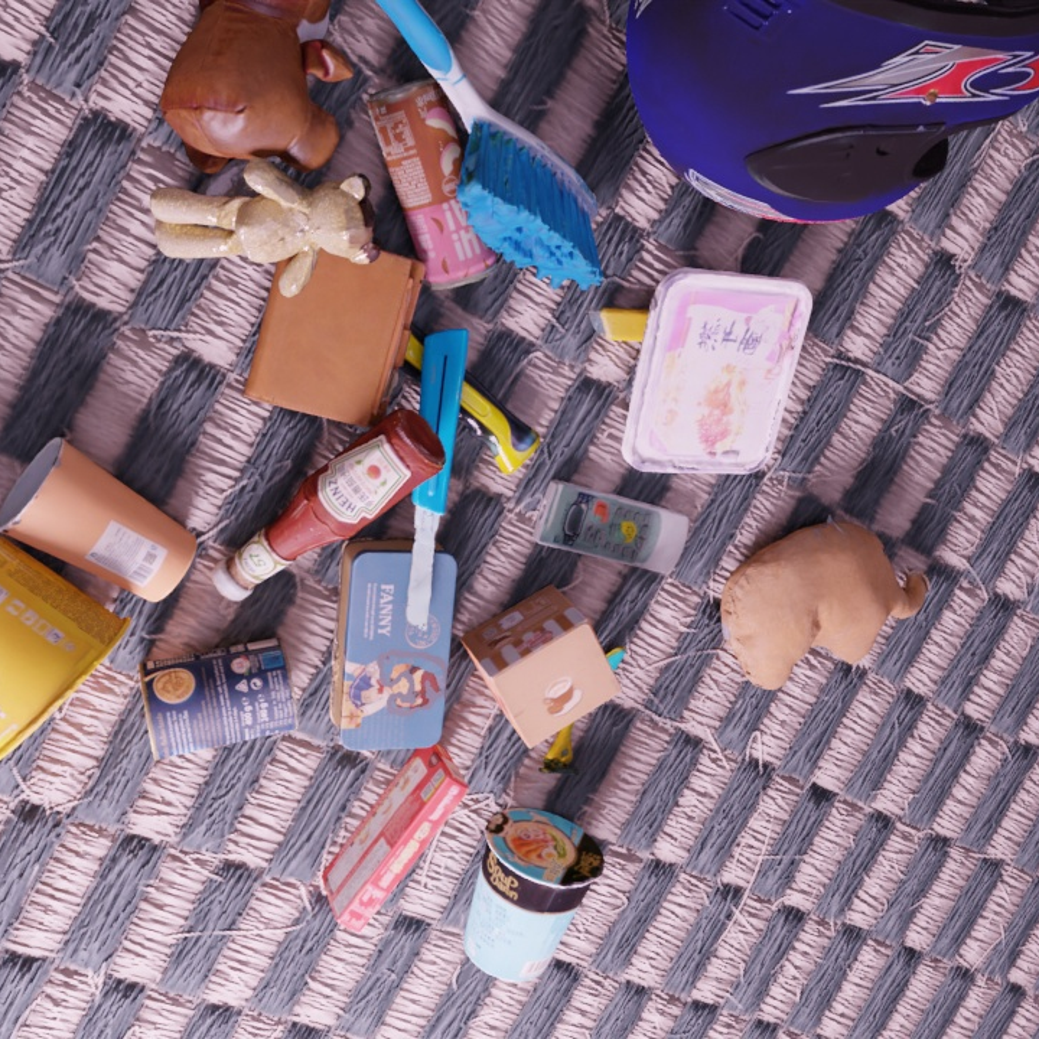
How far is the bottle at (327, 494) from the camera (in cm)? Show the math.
Edge pixels: (217, 591), (433, 430)
True size ≈ 20.4 cm
Size in the image = √((433 - 217)² + (591 - 430)²) = 269 px
Focal length ≈ 1320 px
Depth = focal length × true size / size in the image = 1320 × 20.4 / 269 = 100.1 cm
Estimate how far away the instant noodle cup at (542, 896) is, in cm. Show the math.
Edge pixels: (563, 817), (476, 966)
True size ≈ 15.2 cm
Size in the image = √((563 - 476)² + (966 - 817)²) = 173 px
Depth = focal length × true size / size in the image = 1320 × 15.2 / 173 = 116.0 cm
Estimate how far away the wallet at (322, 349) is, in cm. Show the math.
Edge pixels: (387, 251), (339, 422)
True size ≈ 13.1 cm
Size in the image = √((387 - 339)² + (422 - 251)²) = 178 px
Depth = focal length × true size / size in the image = 1320 × 13.1 / 178 = 97.1 cm
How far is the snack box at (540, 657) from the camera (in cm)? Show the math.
Edge pixels: (509, 608), (576, 721)
True size ≈ 11.0 cm
Size in the image = √((576 - 509)² + (721 - 608)²) = 131 px
Depth = focal length × true size / size in the image = 1320 × 11.0 / 131 = 110.8 cm
